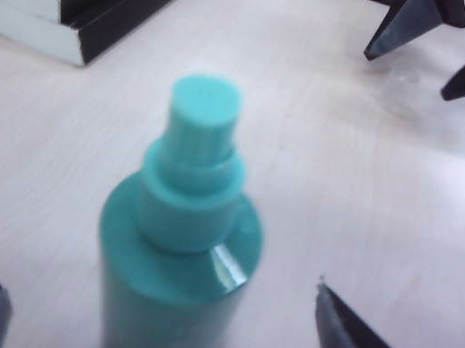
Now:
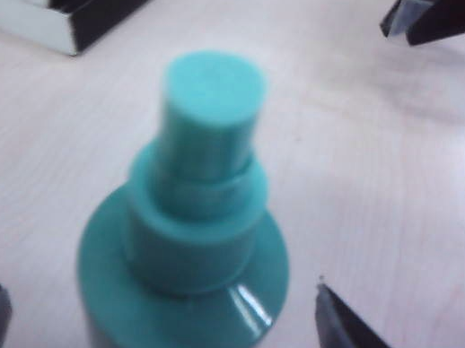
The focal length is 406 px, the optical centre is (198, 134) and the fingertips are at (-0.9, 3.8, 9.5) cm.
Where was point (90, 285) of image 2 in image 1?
[110, 246]
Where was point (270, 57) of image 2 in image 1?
[259, 74]
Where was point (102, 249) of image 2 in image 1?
[119, 220]
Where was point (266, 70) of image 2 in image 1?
[254, 85]
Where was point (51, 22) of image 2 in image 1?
[63, 37]
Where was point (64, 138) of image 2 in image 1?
[73, 139]
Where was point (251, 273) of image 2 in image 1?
[232, 241]
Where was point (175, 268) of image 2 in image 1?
[176, 230]
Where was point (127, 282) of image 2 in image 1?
[139, 243]
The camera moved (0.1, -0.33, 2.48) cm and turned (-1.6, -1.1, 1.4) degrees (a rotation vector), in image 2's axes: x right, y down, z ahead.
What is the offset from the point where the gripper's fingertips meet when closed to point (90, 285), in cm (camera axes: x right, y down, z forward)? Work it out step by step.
In image 1: (110, 246)
Lens distortion: small
Without the rotation = (110, 246) rotated by (1.6, 1.1, -1.4) degrees = (121, 235)
Parallax in y = 235 - 285 = -50 px
Pixels from centre = 235 - 134 = 101 px
Depth = (focal length * move down - pixels from centre * move ahead) / parallax = (406 * (-0.33) - 101 * 2.48) / (-50) = (-133.98 - 250.48) / (-50) = -384.46 / (-50) = 7.7 cm
Right of the camera = (x - centre x) * depth / focal length = (90 - 198) * 7.7 / 406 = -2.0 cm
Down from the camera = (y - centre y) * depth / focal length = (285 - 134) * 7.7 / 406 = 2.9 cm
From the fingertips = (right, down, depth) - fingertips = (-2.0, 2.9, 7.7) - (-0.9, 3.8, 9.5) = (-1.1, -0.9, -1.8) cm
Would closing now pinch that exact spot? maybe
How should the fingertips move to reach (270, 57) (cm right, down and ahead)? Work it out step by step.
In image 1: (259, 74)
Lens distortion: small
Without the rotation = (259, 74) rotated by (1.6, 1.1, -1.4) degrees = (266, 61)
Parallax in x = 266 - 270 = -4 px, too small to triangulate
Estimated depth: about 27.2 cm
Right of the camera = (x - centre x) * depth / focal length = (270 - 198) * 27.2 / 406 = 4.8 cm
Down from the camera = (y - centre y) * depth / focal length = (57 - 134) * 27.2 / 406 = -5.2 cm
From the fingertips = (right, down, depth) - fingertips = (4.8, -5.2, 27.2) - (-0.9, 3.8, 9.5) = (5.7, -9.0, 17.7) cm
Would closing now pinch that exact spot? no
